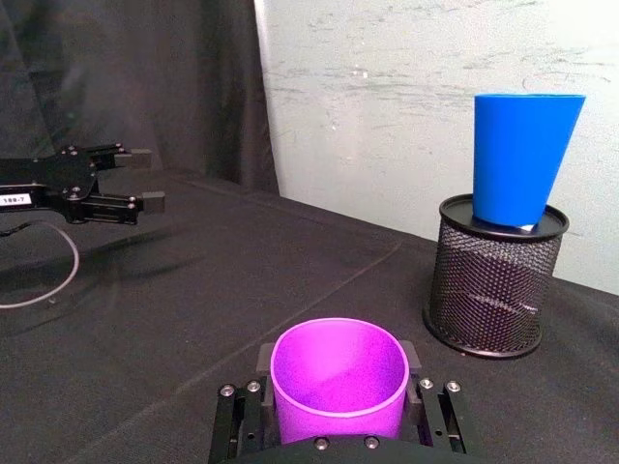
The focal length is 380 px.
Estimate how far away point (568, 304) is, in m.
0.328
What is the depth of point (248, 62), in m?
0.892
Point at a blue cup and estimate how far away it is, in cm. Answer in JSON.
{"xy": [523, 130], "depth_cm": 22.4}
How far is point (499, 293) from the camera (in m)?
0.253
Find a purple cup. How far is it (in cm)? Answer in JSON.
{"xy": [338, 369], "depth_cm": 16.9}
